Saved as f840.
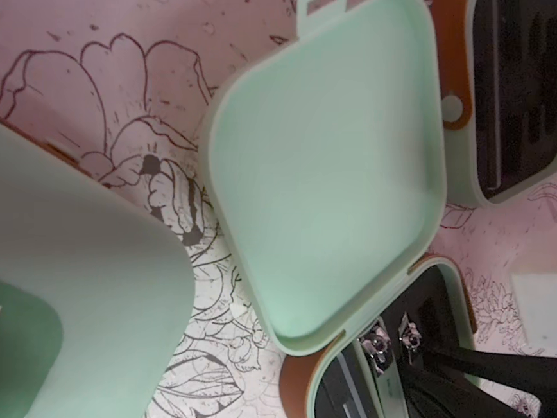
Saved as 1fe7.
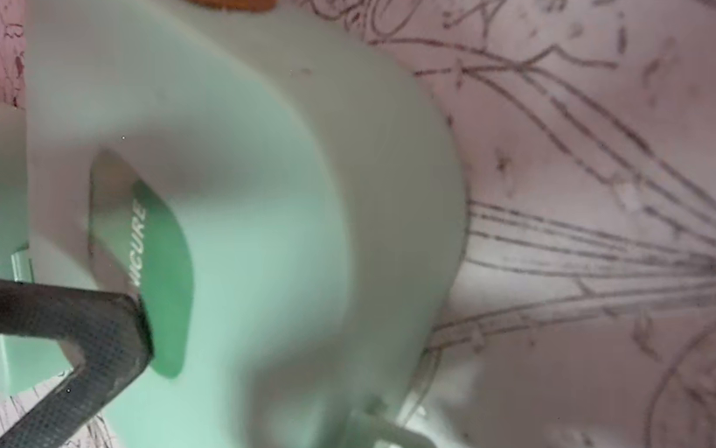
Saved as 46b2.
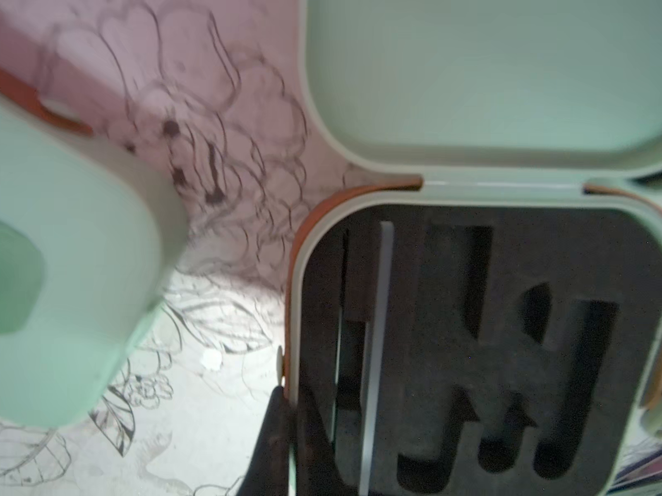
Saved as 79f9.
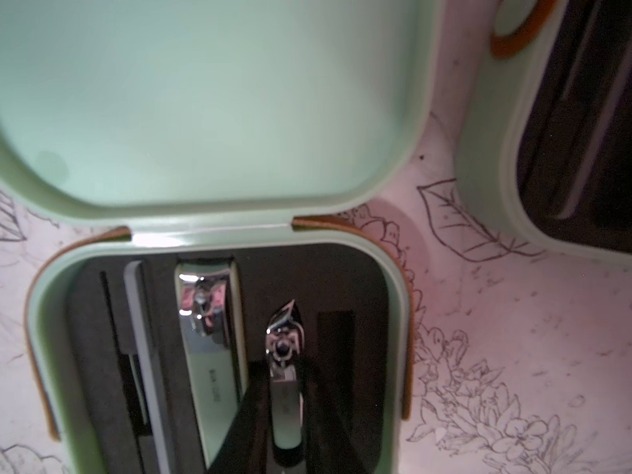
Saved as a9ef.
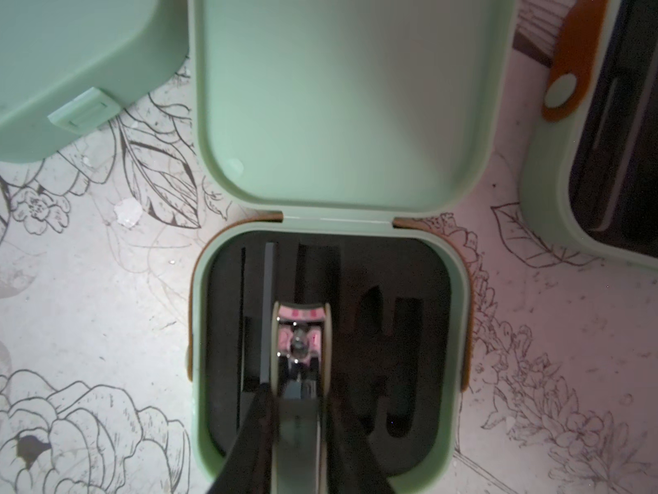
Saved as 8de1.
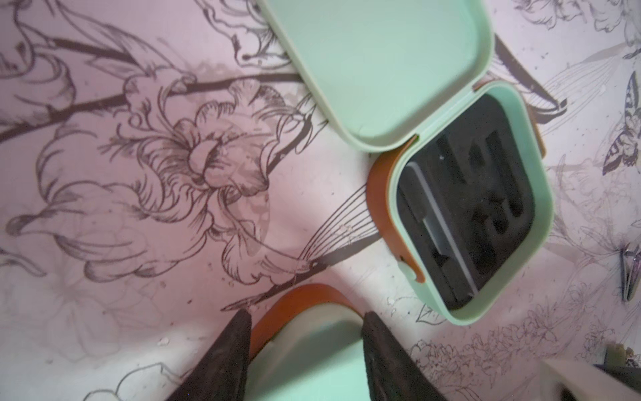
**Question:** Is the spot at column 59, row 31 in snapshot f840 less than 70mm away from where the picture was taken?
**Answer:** no

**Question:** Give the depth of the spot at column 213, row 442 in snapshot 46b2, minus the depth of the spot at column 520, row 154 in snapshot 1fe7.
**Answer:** 59mm

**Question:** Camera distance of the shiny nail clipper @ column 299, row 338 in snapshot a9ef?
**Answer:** about 90mm

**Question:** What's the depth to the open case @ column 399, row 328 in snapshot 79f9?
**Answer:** about 93mm

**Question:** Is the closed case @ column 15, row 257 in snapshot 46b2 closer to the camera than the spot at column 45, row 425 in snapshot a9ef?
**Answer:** yes

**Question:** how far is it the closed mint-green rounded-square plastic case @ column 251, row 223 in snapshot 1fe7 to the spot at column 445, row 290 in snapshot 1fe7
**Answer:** about 34mm

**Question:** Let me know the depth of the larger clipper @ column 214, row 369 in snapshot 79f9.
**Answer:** about 83mm

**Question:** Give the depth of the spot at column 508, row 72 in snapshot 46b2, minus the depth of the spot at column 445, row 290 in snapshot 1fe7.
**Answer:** -24mm

